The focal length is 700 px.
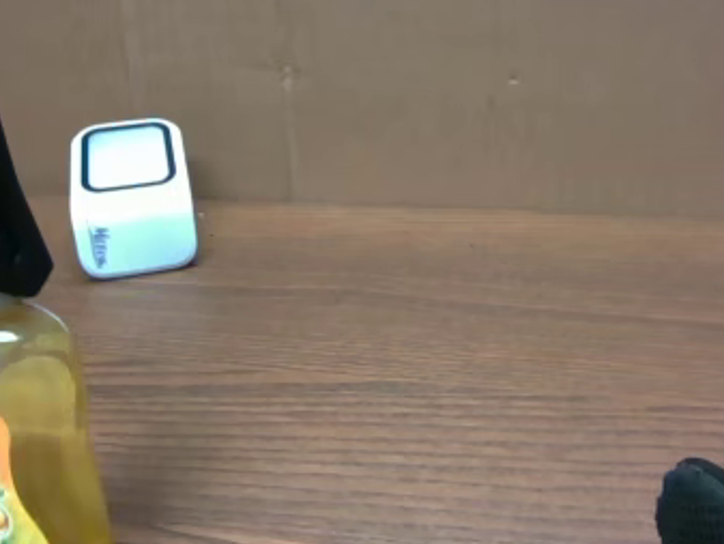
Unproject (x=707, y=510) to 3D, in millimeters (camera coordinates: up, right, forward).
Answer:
(-29, 42, 87)

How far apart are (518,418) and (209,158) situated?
0.395m

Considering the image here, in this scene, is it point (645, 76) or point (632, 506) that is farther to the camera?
point (645, 76)

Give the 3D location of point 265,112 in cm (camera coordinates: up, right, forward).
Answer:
(14.3, -8.7, 61.7)

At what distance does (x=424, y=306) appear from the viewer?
485mm

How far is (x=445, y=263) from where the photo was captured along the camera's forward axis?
0.539 meters

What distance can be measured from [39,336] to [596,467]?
0.870 feet

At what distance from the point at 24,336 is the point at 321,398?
206mm

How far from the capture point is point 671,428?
1.229 ft

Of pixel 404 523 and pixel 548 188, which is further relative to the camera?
pixel 548 188

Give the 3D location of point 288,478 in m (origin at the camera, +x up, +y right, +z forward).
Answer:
(-0.101, -0.036, 0.348)

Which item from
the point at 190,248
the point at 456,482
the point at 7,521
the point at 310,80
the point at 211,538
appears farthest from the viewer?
the point at 310,80

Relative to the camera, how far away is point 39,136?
0.668 meters

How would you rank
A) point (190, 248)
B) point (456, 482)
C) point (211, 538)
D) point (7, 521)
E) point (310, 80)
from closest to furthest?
point (7, 521) < point (211, 538) < point (456, 482) < point (190, 248) < point (310, 80)

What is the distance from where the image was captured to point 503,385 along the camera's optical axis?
408 millimetres

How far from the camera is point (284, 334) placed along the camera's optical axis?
1.504 ft

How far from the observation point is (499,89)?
57.4 cm

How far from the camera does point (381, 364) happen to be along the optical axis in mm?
429

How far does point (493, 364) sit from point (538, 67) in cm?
26.5

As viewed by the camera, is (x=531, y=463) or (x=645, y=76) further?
(x=645, y=76)

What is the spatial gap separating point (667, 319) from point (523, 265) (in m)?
0.108

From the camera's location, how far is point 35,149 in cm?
67.5

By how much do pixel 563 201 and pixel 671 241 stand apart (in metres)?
0.093
